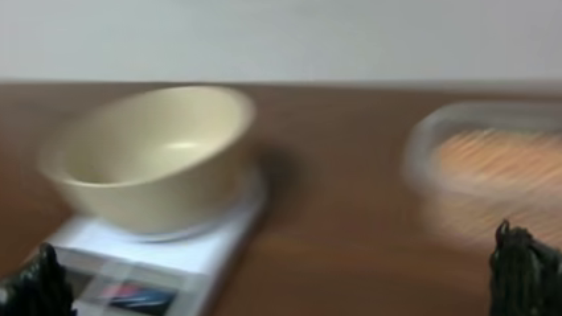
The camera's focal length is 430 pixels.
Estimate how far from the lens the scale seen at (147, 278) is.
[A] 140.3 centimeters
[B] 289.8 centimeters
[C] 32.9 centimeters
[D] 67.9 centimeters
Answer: C
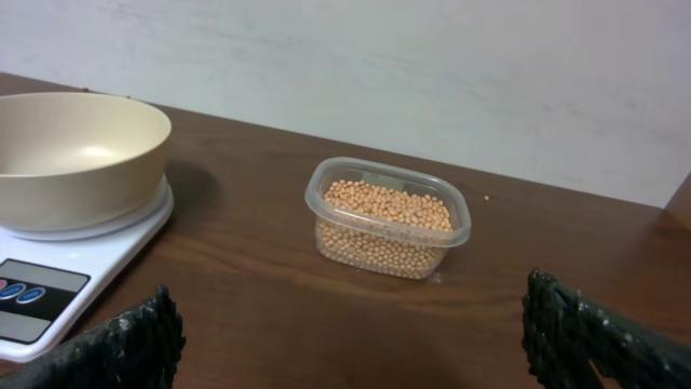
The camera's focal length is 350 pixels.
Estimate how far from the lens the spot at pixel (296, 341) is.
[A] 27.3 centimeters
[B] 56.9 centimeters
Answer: A
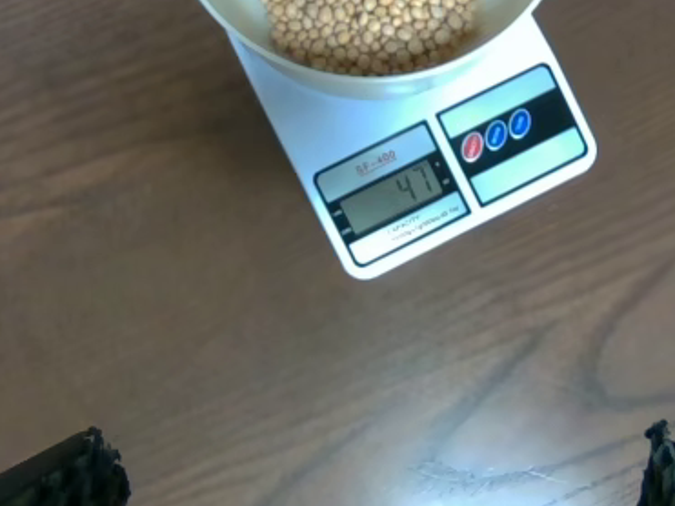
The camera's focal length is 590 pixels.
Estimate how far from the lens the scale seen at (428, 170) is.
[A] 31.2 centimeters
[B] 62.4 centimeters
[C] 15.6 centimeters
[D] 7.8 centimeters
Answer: A
